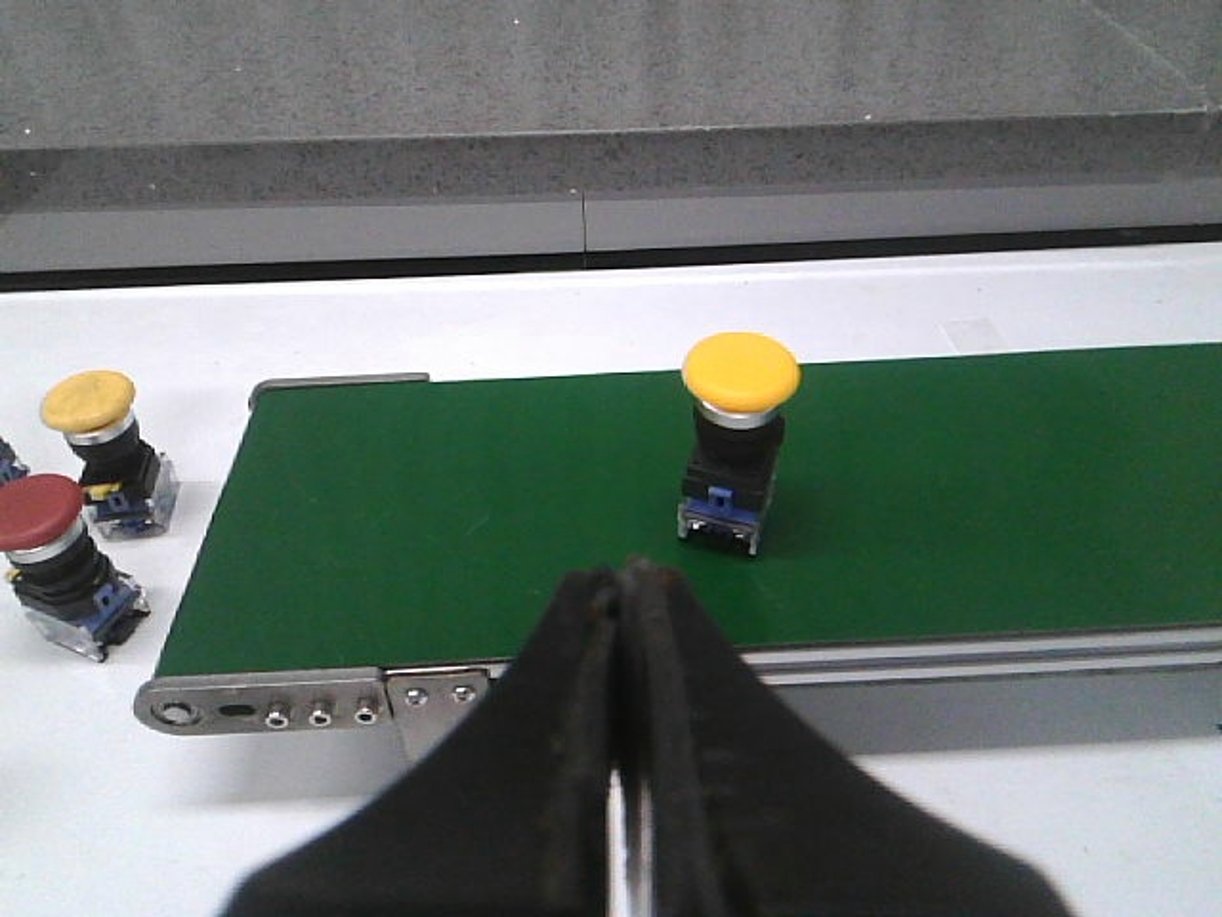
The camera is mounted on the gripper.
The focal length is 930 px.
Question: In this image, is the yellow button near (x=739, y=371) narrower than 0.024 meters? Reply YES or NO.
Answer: NO

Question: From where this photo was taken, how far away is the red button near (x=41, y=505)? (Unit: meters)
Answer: 0.357 meters

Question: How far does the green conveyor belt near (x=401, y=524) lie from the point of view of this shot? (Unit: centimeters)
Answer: 35.5 centimeters

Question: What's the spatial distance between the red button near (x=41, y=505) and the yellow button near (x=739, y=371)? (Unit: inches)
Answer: 10.5 inches

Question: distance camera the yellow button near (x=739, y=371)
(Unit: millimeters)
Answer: 298 millimeters

